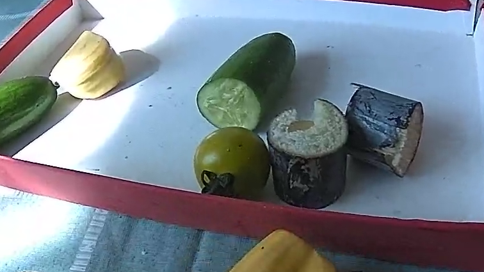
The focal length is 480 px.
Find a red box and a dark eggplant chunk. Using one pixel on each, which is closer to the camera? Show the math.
Red box: at (393, 34), depth: about 29.8 cm
Dark eggplant chunk: at (386, 123), depth: about 20.2 cm
Comparison: 20.2 < 29.8
Closer to the camera: dark eggplant chunk
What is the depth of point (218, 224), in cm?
20.2
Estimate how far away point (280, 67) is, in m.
0.252
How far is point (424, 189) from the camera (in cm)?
21.5
